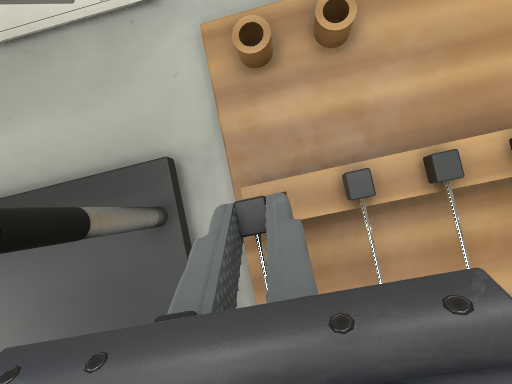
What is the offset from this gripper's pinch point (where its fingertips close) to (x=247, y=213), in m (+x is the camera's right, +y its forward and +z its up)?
(-0.003, -0.008, 0.002)

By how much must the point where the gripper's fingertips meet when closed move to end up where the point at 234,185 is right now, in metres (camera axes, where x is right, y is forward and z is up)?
(-0.016, 0.083, 0.017)

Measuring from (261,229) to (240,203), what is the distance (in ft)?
0.053

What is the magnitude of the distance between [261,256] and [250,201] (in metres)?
0.028

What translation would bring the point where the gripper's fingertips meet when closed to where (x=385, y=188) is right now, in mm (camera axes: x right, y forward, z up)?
(86, 45, 14)

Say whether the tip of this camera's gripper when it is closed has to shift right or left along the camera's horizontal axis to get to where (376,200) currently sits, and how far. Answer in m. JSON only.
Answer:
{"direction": "right", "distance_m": 0.080}

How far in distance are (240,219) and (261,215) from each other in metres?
0.010

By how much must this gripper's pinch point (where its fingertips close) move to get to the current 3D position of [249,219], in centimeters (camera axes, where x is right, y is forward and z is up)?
(-0.2, -0.8, -0.1)

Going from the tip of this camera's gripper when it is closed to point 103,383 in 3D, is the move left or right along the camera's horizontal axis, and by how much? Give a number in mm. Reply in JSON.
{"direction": "left", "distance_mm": 28}

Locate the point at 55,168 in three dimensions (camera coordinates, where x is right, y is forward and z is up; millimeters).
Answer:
(-176, 268, 21)

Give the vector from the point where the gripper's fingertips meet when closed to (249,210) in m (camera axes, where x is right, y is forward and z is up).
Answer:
(-0.002, -0.008, 0.003)

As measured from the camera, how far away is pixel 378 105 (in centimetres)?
22.7

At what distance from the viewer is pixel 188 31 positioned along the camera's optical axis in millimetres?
257

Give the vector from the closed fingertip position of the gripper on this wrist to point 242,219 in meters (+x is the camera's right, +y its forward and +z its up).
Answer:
(-0.006, -0.008, -0.001)

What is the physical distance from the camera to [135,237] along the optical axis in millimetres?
239

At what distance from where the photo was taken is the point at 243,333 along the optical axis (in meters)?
0.061

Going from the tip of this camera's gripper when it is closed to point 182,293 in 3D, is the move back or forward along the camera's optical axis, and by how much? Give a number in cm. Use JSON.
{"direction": "back", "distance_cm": 5.9}

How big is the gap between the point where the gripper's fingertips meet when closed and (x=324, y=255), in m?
0.095

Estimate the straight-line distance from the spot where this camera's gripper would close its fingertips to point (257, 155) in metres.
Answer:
0.091

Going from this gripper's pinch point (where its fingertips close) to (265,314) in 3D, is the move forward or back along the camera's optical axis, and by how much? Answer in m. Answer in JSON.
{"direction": "back", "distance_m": 0.092}
